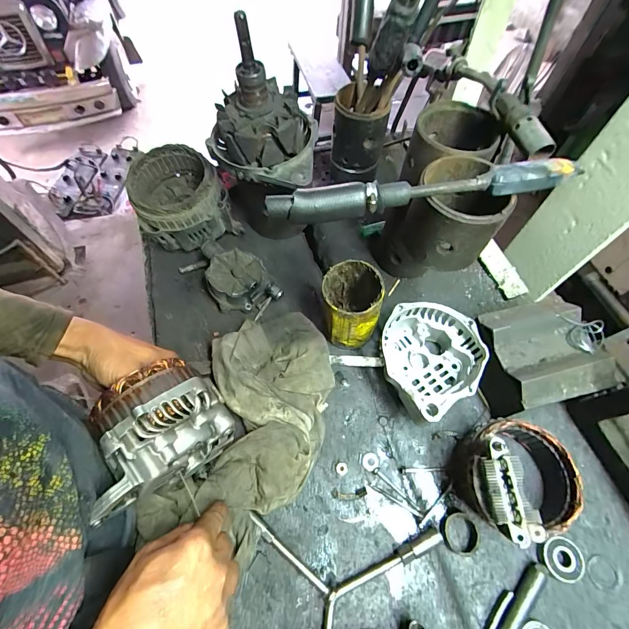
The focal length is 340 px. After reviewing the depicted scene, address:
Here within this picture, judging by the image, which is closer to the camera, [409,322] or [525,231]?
[409,322]

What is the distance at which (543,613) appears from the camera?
0.351 m

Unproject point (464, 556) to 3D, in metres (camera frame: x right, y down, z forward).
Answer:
(0.162, 0.262, 0.368)

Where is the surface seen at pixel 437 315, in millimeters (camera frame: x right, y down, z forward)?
(166, 1, 459)

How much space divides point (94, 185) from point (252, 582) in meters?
2.114

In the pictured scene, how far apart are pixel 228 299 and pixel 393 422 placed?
286 millimetres

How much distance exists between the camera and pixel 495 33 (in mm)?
432

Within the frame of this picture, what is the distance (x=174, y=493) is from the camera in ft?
1.205

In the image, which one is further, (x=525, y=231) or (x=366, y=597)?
(x=525, y=231)

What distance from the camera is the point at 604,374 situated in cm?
38.2

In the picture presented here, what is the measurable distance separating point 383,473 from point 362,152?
0.446m

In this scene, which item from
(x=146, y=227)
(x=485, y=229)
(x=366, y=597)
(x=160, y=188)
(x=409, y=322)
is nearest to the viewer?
(x=485, y=229)

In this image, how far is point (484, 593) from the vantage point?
1.172 ft

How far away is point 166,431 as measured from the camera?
0.330 metres

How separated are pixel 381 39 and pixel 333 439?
17.74 inches

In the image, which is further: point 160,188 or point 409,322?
point 160,188

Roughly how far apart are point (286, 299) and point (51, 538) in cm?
37.5

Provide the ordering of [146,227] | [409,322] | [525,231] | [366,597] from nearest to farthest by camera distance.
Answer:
[366,597], [409,322], [146,227], [525,231]

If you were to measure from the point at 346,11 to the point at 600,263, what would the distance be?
6.935ft

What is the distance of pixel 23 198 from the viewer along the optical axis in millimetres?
1353

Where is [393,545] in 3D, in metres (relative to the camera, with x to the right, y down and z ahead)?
(0.088, 0.258, 0.381)

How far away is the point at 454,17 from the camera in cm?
45.6

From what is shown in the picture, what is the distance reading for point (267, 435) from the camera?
0.384m
